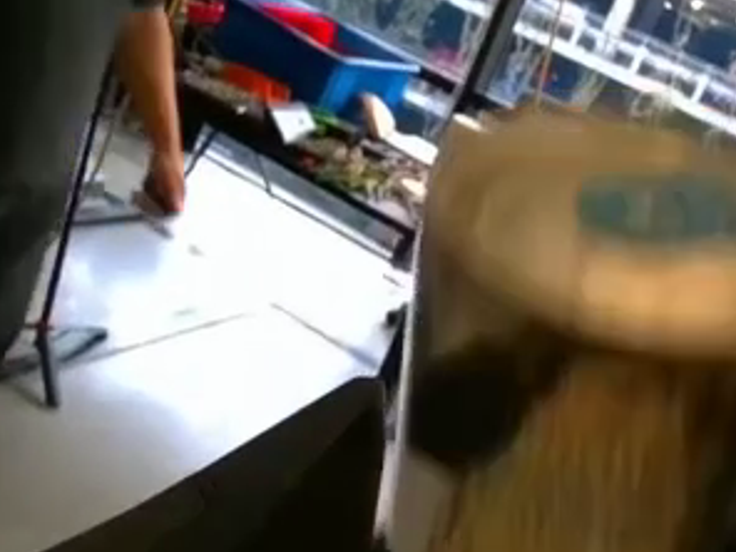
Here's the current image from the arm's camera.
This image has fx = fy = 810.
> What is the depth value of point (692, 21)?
around 3.025 meters
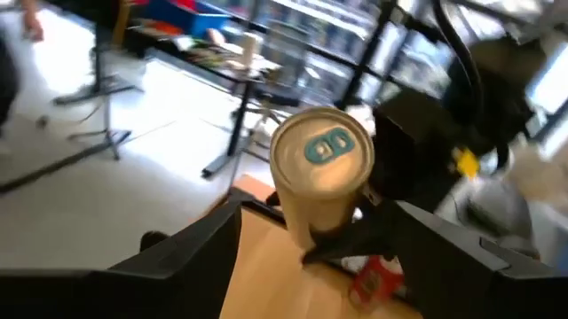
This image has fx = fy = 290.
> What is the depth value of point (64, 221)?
around 1.439 meters
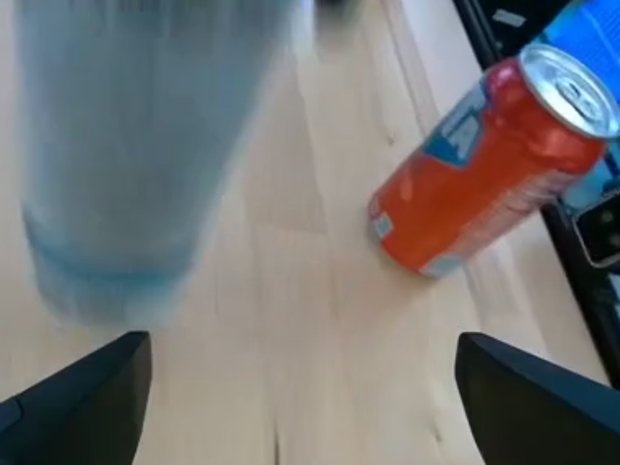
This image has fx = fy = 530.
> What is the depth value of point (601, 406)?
around 0.075 meters
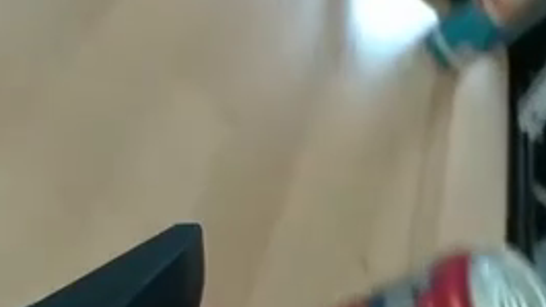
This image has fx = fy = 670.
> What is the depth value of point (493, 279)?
around 0.266 meters
